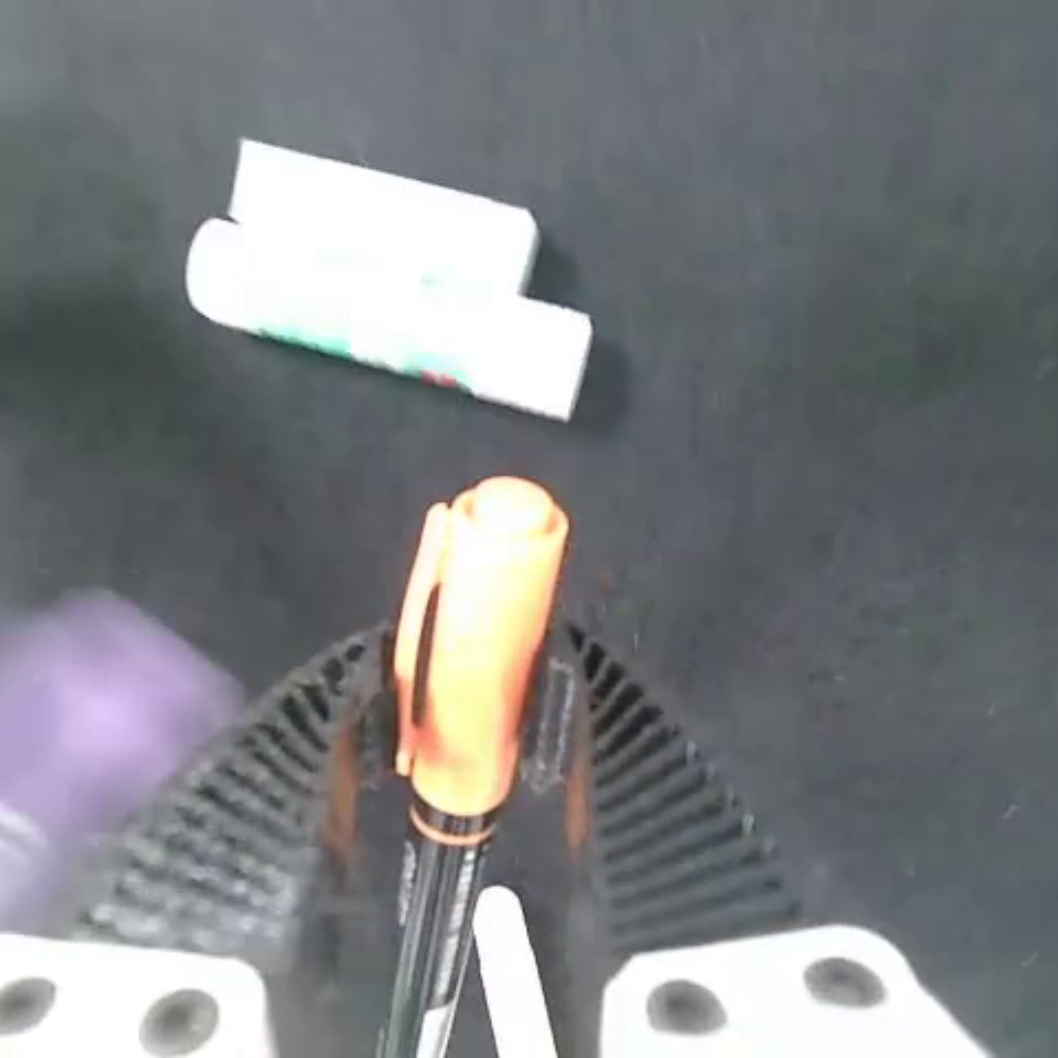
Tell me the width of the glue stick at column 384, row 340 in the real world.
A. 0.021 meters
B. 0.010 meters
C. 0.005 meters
A.
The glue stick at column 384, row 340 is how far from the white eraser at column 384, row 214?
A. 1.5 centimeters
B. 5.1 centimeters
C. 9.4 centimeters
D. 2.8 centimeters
D.
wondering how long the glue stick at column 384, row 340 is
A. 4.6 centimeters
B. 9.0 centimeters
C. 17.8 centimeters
B.
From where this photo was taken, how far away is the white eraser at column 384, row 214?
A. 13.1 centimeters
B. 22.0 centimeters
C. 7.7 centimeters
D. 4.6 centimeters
B.
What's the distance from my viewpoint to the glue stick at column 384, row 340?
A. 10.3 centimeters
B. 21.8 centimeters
B.
